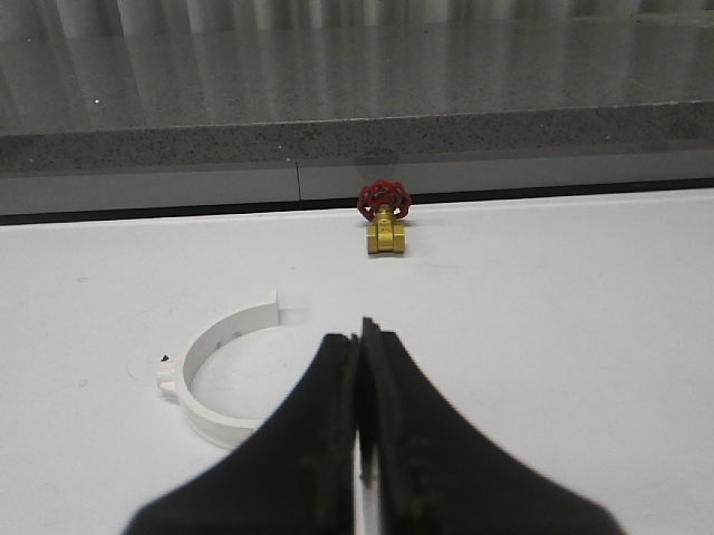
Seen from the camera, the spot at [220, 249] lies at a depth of 523 mm.
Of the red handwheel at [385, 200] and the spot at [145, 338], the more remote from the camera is the red handwheel at [385, 200].
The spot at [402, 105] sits 568 mm from the camera.
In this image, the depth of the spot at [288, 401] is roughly 89 mm.
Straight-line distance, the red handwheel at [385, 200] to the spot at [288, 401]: 447 mm.
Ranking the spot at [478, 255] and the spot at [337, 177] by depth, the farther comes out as the spot at [337, 177].
